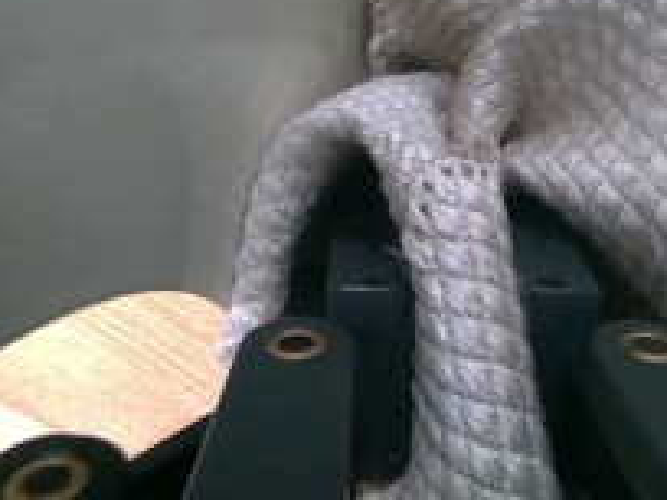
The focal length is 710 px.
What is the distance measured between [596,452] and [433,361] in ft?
0.061

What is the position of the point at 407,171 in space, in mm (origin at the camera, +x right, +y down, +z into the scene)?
(9, -9, 83)

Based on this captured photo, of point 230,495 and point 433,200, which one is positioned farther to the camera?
point 433,200

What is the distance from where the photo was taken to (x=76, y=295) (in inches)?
5.05

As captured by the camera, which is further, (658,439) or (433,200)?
(433,200)

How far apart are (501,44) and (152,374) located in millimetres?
82

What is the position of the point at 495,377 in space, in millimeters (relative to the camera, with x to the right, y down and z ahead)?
(17, 13, 74)

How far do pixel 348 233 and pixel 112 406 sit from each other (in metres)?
0.061

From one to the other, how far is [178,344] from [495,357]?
0.070m

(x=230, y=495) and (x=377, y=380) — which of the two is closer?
(x=230, y=495)

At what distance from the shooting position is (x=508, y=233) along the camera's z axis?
81 mm

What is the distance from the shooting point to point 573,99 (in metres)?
0.085

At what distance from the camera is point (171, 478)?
7.0cm

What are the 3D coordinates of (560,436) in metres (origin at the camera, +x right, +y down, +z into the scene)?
(0.025, 0.020, 0.076)

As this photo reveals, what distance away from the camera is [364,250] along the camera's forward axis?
0.086m

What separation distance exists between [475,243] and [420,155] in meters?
0.013

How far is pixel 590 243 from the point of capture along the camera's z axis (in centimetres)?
8.7

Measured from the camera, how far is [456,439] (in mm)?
74

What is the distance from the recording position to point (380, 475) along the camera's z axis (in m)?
0.082

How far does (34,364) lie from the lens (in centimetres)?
13.2
